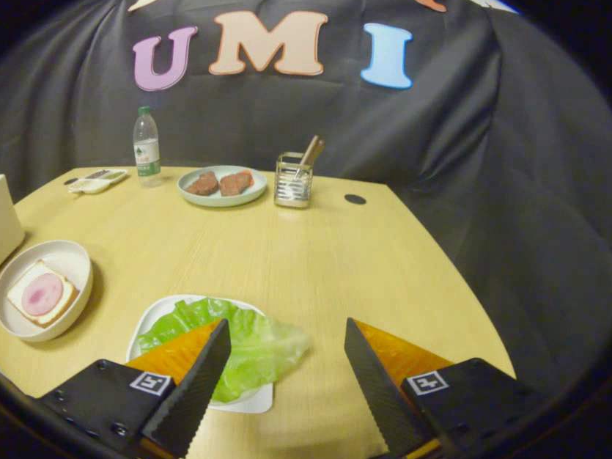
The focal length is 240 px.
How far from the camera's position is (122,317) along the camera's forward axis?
0.207m

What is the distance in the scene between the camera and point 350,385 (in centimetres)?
18.9

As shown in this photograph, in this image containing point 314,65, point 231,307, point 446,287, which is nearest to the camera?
point 231,307

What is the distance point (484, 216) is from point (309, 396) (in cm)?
90.9

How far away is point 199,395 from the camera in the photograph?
0.232 ft

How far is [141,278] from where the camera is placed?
0.271 metres

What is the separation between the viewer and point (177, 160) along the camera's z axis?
812mm

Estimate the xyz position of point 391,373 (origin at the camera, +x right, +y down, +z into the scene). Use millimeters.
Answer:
(37, 70, 80)

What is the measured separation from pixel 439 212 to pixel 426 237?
1.471ft

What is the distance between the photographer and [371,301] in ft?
0.989

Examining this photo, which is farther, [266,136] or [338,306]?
[266,136]

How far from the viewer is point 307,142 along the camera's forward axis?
0.775m

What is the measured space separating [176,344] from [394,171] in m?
0.831

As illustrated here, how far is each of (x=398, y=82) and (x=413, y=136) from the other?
0.228 metres

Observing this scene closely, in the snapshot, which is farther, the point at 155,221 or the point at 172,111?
the point at 172,111

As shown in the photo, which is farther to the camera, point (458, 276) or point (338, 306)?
point (458, 276)

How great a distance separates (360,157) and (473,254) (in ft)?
2.039

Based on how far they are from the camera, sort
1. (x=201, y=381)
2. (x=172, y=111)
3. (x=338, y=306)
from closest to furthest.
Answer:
(x=201, y=381)
(x=338, y=306)
(x=172, y=111)

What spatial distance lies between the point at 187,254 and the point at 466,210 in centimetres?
95.1

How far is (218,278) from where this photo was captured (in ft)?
0.994

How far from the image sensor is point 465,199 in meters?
0.781

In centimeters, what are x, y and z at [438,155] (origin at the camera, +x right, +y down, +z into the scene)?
(47.0, -30.0, 71.9)

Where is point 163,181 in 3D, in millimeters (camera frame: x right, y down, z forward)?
(-393, -154, 569)
